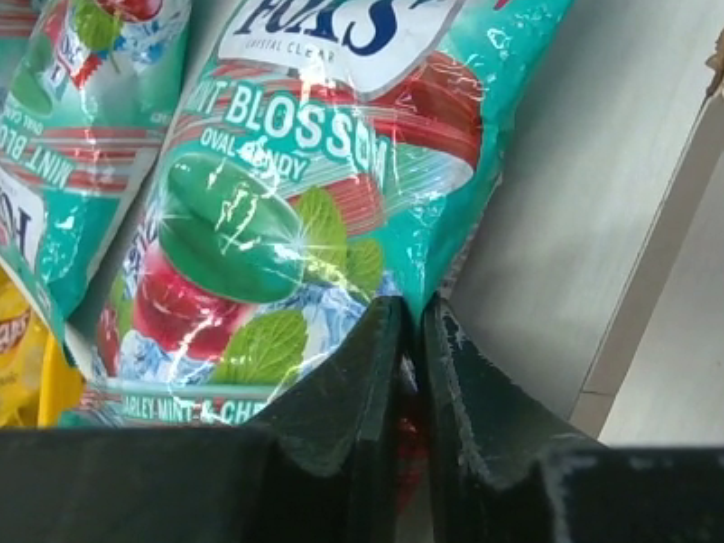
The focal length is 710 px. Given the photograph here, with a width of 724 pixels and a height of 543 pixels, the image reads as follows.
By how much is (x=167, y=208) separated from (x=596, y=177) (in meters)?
0.11

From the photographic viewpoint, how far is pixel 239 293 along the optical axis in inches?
6.71

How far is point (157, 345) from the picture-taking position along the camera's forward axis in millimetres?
185

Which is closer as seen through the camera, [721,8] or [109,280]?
[721,8]

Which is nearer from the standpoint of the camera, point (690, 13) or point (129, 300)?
point (690, 13)

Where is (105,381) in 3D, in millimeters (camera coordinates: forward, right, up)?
(207, -71, -30)

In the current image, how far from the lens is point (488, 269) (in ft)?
0.51

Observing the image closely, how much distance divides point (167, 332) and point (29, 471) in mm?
152

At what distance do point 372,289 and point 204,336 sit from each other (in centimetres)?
4.9

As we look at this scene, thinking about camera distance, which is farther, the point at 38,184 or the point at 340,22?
the point at 38,184

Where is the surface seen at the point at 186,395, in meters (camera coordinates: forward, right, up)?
(0.175, -0.041, -0.029)

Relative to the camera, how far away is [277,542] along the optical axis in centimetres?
3.4

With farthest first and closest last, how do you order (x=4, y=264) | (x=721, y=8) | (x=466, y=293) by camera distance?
1. (x=4, y=264)
2. (x=466, y=293)
3. (x=721, y=8)

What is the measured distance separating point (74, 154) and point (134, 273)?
0.279ft

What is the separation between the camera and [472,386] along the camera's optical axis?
0.09m

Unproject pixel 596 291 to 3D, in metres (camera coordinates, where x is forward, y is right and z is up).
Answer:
(0.136, 0.046, -0.004)

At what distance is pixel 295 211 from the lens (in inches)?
6.36

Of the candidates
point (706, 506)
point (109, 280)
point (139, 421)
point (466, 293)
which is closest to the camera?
point (706, 506)

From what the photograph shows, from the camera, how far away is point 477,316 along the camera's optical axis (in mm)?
154

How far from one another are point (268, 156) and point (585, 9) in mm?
79

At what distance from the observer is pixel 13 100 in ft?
0.96

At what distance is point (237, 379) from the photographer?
0.17 m

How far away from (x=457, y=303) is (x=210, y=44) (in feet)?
0.49
